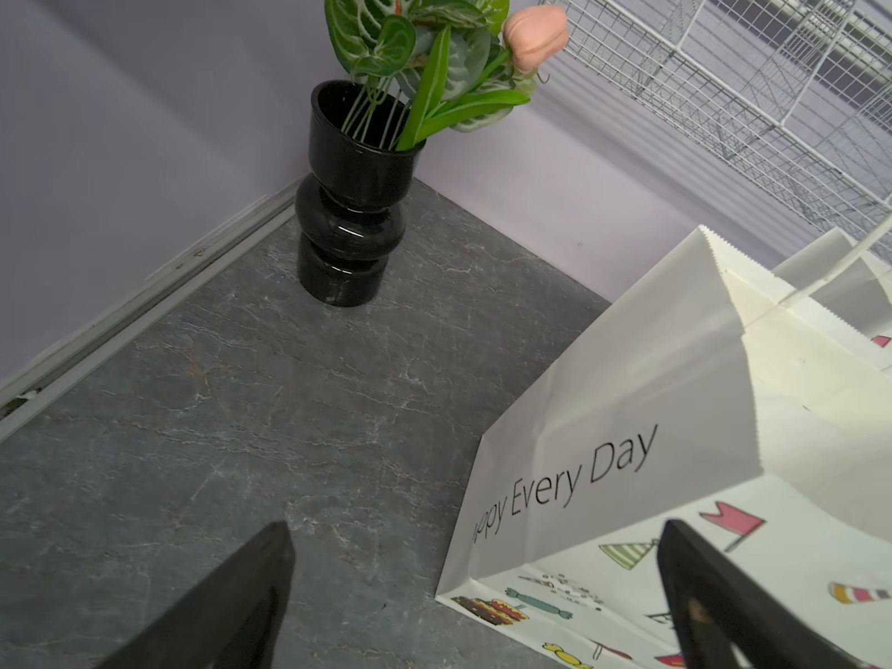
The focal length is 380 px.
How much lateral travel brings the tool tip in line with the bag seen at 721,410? Right by 93 mm
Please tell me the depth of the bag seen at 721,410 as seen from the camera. 137 mm
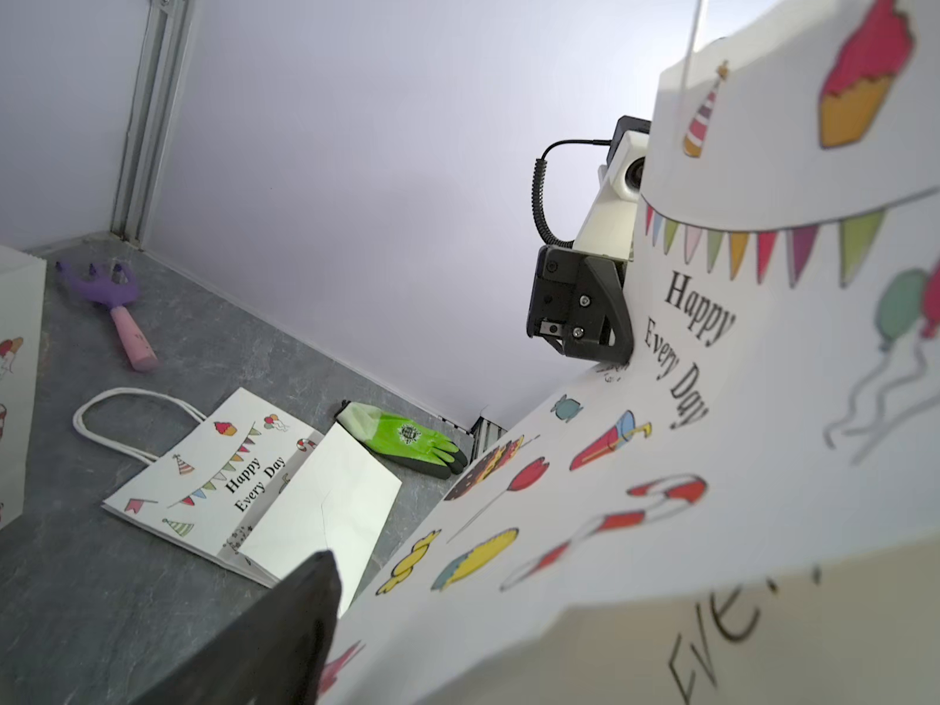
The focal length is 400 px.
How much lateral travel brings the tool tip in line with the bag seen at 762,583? Right by 44 mm
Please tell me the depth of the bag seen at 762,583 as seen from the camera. 74 mm
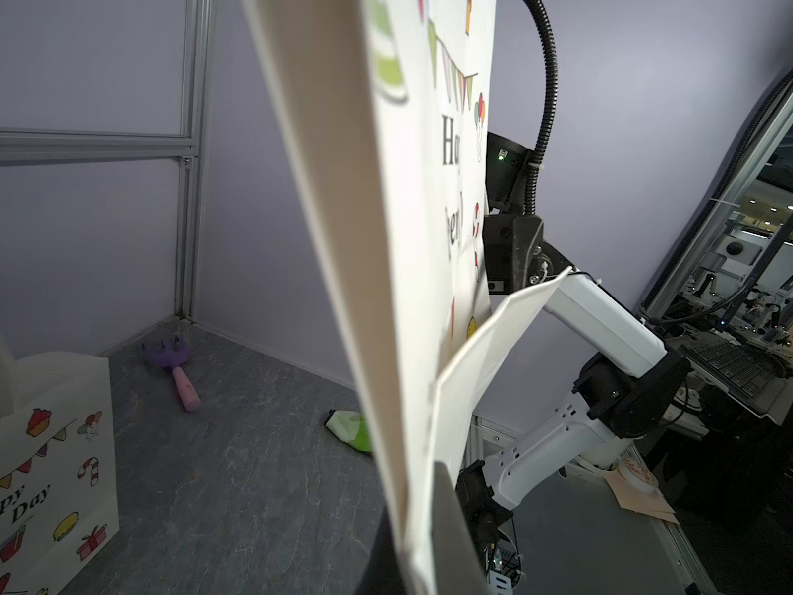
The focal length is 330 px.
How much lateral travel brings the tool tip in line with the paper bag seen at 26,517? Left by 362 mm
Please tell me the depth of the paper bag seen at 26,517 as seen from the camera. 312 mm
